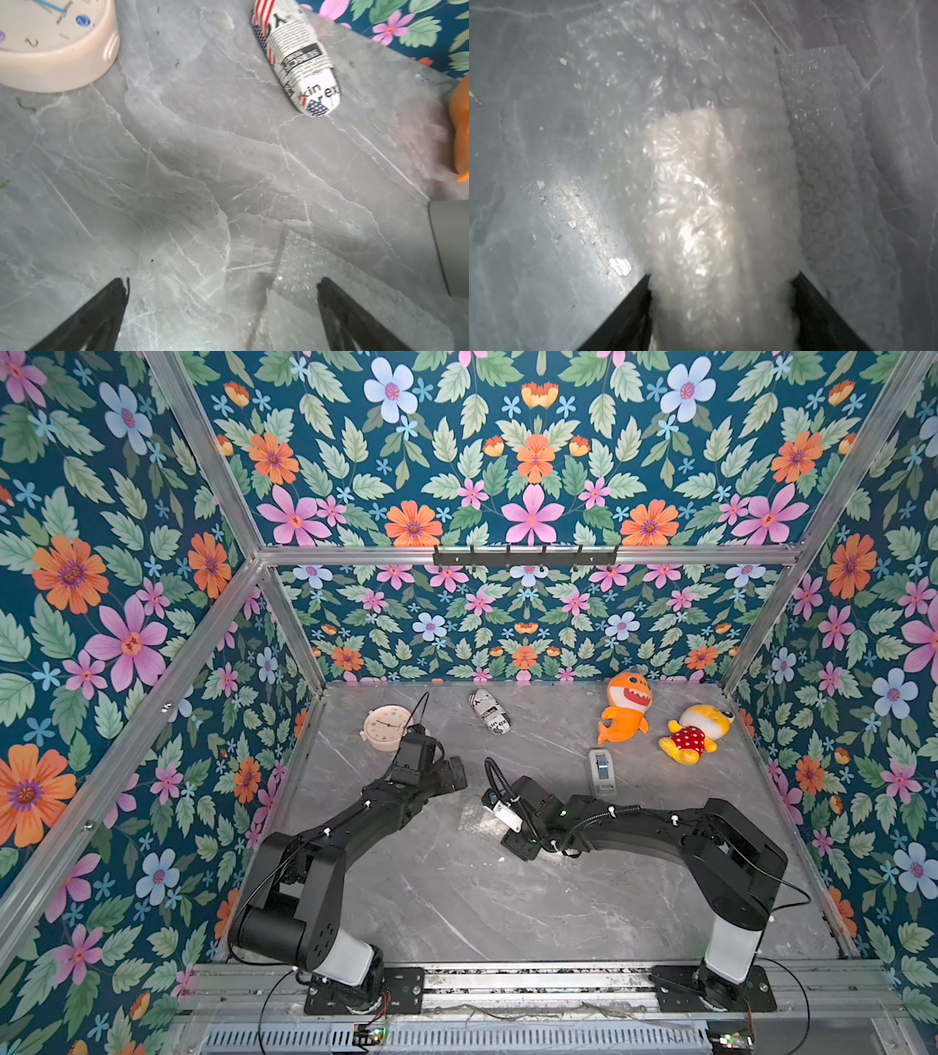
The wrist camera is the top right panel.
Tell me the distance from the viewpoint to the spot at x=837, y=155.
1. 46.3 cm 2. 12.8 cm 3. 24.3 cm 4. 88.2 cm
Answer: 2
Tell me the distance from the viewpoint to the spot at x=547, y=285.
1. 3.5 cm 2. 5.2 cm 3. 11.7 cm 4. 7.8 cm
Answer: 3
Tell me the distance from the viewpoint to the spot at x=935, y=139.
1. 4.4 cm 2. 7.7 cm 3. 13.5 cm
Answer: 3
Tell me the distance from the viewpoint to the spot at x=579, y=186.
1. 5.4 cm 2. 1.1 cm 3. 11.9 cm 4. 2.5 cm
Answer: 3
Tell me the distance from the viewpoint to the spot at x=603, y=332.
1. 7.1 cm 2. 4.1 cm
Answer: 1
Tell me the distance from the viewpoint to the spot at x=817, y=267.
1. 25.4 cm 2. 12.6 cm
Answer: 2
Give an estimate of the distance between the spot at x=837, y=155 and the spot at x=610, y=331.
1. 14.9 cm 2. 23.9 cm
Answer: 1
